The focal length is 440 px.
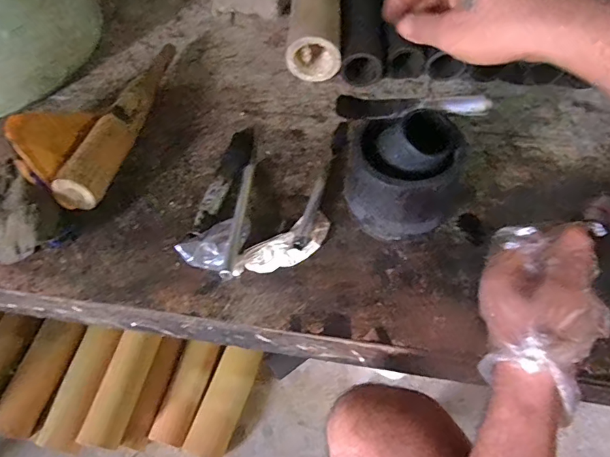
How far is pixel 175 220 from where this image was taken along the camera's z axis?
500mm

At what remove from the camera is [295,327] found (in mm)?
429

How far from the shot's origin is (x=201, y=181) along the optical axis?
1.724 feet

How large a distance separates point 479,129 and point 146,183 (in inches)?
16.46

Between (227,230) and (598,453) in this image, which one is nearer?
(227,230)

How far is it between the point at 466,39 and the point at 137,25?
59.4 centimetres

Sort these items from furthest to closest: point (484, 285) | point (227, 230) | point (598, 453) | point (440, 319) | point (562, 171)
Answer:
point (598, 453) → point (562, 171) → point (227, 230) → point (440, 319) → point (484, 285)

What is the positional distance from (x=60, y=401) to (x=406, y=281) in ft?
2.337

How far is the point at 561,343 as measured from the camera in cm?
30.1

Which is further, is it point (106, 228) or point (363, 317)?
point (106, 228)

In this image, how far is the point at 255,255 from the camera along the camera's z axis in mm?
458

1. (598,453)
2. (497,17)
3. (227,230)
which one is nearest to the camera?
(497,17)

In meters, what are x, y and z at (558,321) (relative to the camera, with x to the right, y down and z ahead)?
(0.173, 0.063, 0.306)

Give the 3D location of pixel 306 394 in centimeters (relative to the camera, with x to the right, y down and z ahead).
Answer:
(0.2, 33.6, 89.8)

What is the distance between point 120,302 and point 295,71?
373mm

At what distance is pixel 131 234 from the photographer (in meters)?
0.494

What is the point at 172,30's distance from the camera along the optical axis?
68.7 cm

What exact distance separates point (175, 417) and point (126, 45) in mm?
643

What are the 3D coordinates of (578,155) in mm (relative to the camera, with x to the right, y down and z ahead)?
(326, -87, 535)

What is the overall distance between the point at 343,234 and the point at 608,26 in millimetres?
290

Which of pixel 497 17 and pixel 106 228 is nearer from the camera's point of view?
pixel 497 17

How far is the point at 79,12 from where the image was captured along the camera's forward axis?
0.596m

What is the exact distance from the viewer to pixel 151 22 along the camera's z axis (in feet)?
2.349
